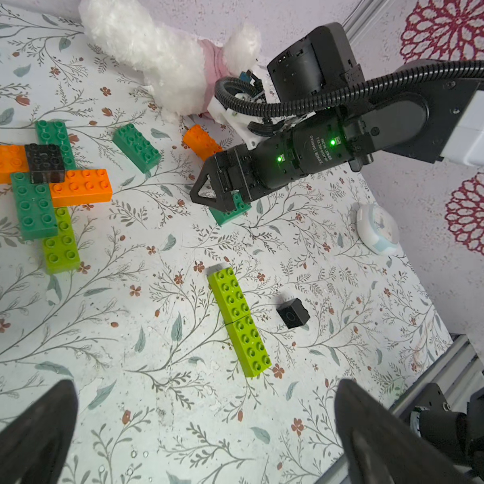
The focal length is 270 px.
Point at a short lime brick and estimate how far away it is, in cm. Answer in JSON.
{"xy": [224, 284], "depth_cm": 35.8}
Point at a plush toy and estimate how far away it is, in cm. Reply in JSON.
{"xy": [181, 63], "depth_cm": 37.9}
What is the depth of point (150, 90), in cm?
42.4
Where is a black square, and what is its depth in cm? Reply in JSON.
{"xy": [44, 155], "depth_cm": 28.0}
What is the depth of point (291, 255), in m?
0.46
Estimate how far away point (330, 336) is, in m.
0.43
